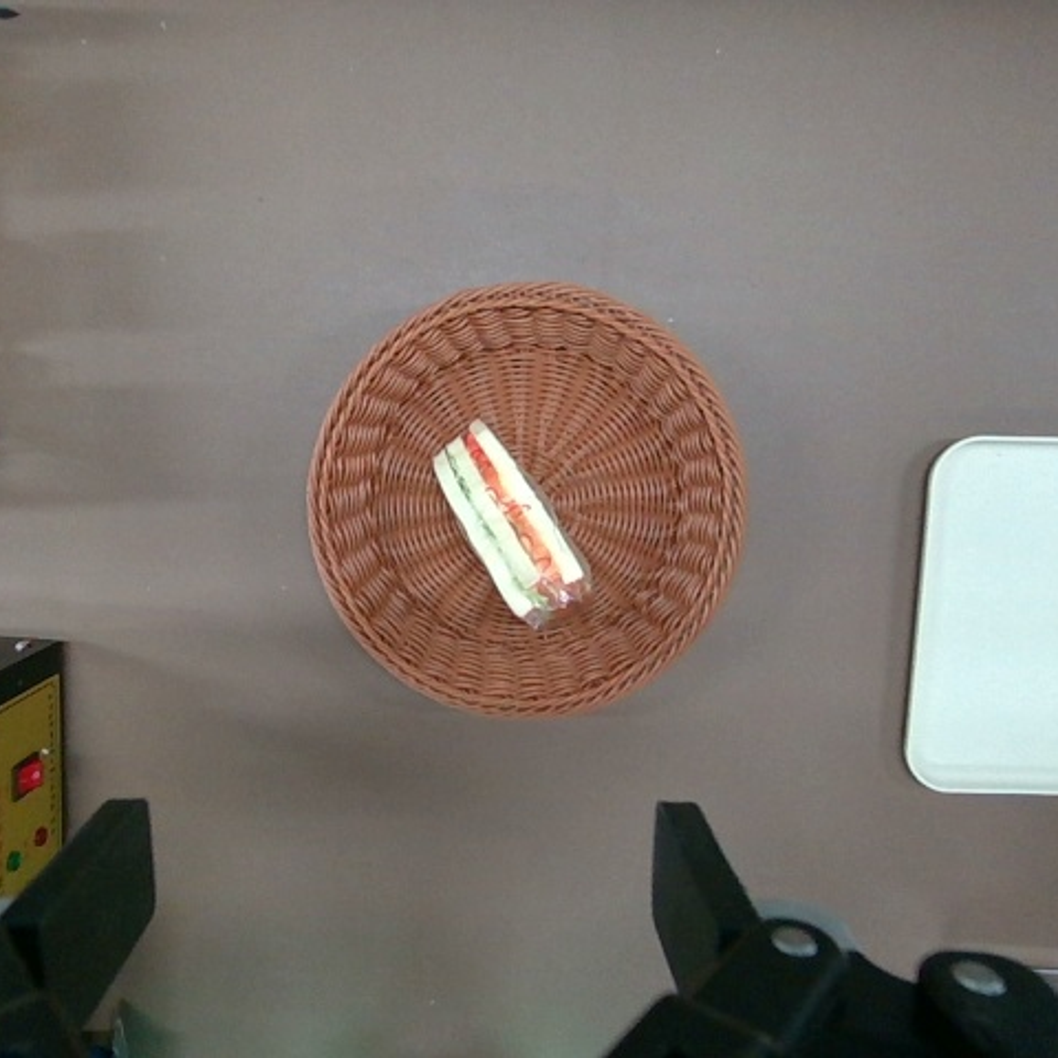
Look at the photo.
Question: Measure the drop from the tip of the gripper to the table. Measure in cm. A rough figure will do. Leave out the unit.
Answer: 47

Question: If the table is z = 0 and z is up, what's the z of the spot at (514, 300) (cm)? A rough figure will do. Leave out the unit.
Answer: 5

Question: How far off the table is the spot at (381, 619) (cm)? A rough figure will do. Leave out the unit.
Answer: 4

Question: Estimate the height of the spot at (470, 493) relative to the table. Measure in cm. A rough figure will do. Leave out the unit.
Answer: 7

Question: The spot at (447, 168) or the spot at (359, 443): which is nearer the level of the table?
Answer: spot at (447, 168)

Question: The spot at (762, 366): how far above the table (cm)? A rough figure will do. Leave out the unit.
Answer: 0

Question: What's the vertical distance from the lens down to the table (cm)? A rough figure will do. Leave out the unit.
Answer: 63

